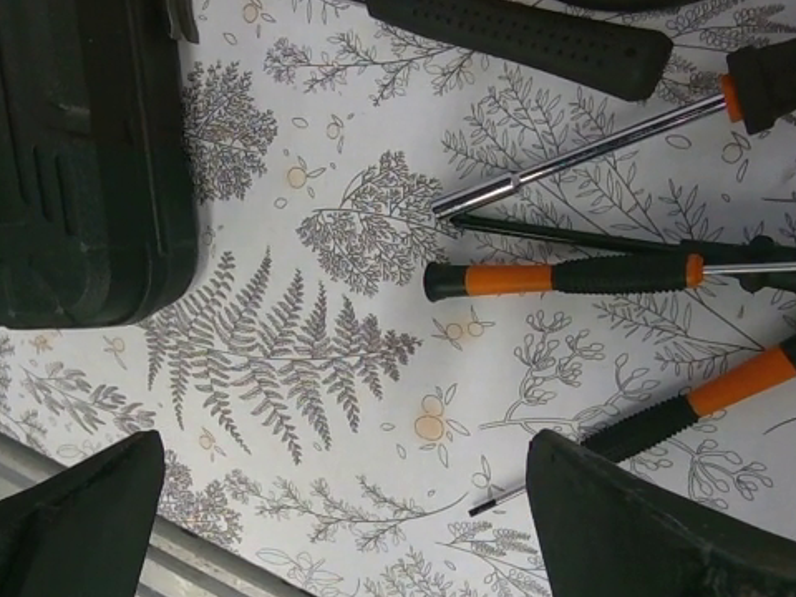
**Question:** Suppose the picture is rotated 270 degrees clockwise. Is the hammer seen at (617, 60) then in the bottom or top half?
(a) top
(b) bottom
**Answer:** (a) top

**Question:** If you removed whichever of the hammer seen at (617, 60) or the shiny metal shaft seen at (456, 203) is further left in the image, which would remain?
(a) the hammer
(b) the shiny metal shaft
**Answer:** (a) the hammer

